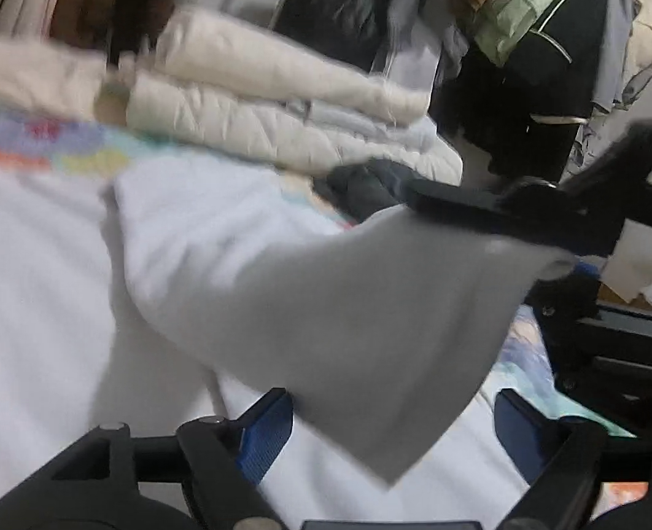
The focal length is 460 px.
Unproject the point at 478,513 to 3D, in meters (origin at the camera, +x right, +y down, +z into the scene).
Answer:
(0.075, 0.127, 0.200)

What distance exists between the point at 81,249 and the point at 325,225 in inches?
8.65

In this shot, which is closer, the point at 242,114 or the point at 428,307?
the point at 428,307

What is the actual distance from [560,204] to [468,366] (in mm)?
52

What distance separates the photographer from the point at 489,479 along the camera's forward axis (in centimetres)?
22.0

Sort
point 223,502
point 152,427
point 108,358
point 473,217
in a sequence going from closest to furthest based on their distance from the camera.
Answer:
point 223,502, point 473,217, point 152,427, point 108,358

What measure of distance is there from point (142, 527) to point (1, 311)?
21.7 cm

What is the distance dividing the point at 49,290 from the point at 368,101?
0.49 m

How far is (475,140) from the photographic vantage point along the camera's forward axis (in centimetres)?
158.3

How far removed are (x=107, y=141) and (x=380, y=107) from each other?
1.194 ft

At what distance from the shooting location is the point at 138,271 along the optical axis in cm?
27.1

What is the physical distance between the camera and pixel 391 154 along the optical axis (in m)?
0.62

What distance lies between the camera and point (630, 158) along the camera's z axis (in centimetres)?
9.5

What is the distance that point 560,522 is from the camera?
0.05 meters

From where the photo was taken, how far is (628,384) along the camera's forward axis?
0.415 feet

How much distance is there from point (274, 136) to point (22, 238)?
358 mm

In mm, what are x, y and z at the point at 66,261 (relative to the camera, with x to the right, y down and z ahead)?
(-171, -5, 265)

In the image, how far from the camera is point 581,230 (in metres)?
0.11

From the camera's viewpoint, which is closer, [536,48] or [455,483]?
[455,483]

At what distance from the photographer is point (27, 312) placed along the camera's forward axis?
0.22 m

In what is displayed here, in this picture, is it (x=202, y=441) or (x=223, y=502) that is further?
(x=202, y=441)

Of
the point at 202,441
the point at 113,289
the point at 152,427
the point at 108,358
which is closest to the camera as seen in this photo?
the point at 202,441

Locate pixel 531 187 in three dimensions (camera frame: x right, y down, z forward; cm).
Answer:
(5.3, -2.1, 11.0)
